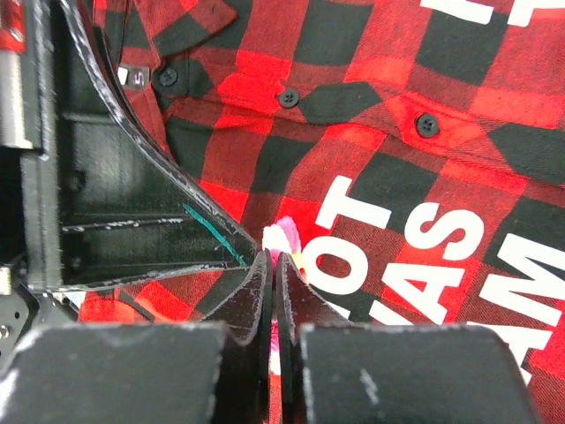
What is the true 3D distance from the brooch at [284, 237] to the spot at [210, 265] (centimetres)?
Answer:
around 3.9 centimetres
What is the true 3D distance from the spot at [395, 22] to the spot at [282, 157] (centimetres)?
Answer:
around 9.6 centimetres
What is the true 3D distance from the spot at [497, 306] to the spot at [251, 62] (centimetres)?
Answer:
around 19.9 centimetres
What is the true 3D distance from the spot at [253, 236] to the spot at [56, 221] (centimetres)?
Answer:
around 11.3 centimetres
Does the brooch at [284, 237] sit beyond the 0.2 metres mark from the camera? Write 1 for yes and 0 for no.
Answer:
0
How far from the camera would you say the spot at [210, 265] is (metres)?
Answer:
around 0.155 metres
